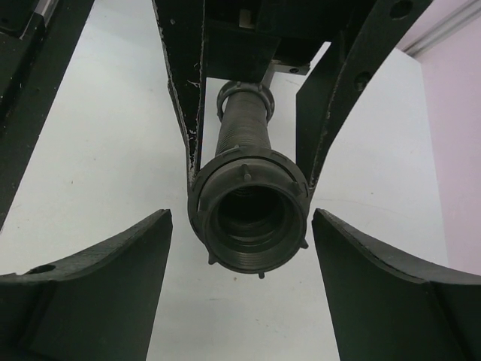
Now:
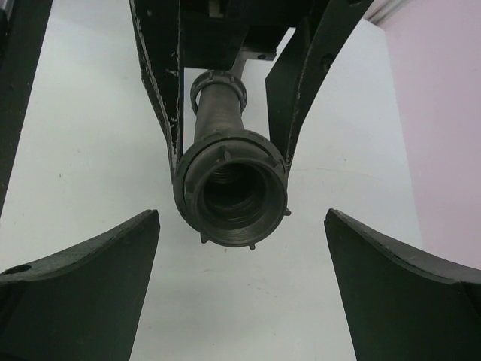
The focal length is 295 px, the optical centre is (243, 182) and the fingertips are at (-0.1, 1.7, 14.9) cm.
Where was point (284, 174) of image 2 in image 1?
[306, 198]
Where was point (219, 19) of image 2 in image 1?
[249, 31]
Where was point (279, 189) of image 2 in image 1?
[298, 217]
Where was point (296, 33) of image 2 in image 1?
[331, 47]
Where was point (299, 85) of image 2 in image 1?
[330, 104]
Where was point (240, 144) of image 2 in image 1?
[261, 163]
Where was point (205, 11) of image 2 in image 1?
[235, 22]
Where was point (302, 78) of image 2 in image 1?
[333, 97]
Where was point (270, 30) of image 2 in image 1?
[303, 43]
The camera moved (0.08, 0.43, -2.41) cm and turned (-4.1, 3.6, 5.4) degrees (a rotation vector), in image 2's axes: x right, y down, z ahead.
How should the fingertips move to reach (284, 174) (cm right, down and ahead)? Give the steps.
Match in image 1: (306, 198)
Lens distortion: small
Without the rotation = (306, 198) rotated by (4.1, -3.6, -5.4) degrees = (287, 172)
Shift in x = 287 - 284 = 3 px, too small to triangulate
Depth by eye ≈ 16.1 cm
Right of the camera = (x - centre x) × depth / focal length = (284 - 243) × 16.1 / 295 = 2.2 cm
Down from the camera = (y - centre y) × depth / focal length = (174 - 182) × 16.1 / 295 = -0.4 cm
From the fingertips = (right, down, depth) - fingertips = (2.2, -0.4, 16.1) - (-0.1, 1.7, 14.9) = (2.3, -2.1, 1.2) cm
If I closed now, would that point be between the fingertips? no
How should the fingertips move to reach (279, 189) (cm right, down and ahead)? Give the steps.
Match in image 1: (298, 217)
Lens distortion: small
Without the rotation = (298, 217) rotated by (4.1, -3.6, -5.4) degrees = (281, 191)
Shift in x = 281 - 279 = 2 px, too small to triangulate
Depth by eye ≈ 16.0 cm
Right of the camera = (x - centre x) × depth / focal length = (279 - 243) × 16.0 / 295 = 2.0 cm
Down from the camera = (y - centre y) × depth / focal length = (189 - 182) × 16.0 / 295 = 0.4 cm
From the fingertips = (right, down, depth) - fingertips = (2.0, 0.4, 16.0) - (-0.1, 1.7, 14.9) = (2.1, -1.3, 1.1) cm
If I closed now, would that point be between the fingertips? no
